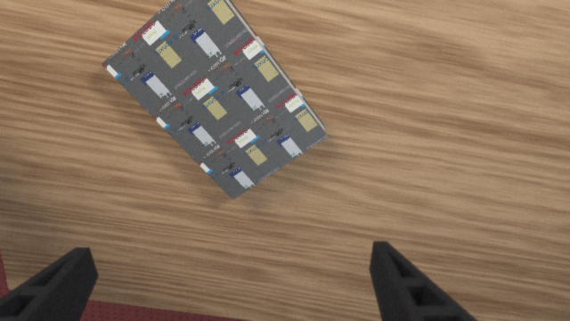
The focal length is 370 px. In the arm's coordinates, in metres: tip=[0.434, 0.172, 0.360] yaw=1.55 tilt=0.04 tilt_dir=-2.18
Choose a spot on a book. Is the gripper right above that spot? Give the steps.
Book: at (216, 92)
Going straight down, the gripper lands at: (273, 42)
Error right in the picture ≈ -0.054 m
Error up in the picture ≈ -0.043 m
Picture right, in the arm's axes = (cos(yaw), sin(yaw)) = (cos(1.55), sin(1.55)) = (0.021, 1.000)
Picture up, in the arm's axes = (-sin(yaw), cos(yaw)) = (-1.000, 0.021)
Move = error right × picture right + error up × picture up = -0.054 × (0.021, 1.000) + (-0.043) × (-1.000, 0.021) = (0.042, -0.055) m
Goal = tip + move = (0.434, 0.172) + (0.042, -0.055) = (0.476, 0.117) m
Distance to move = √(0.042² + (-0.055)²) = 0.069 m
Lined up (within 0.02 m)? 0.069 ≥ 0.02, so no
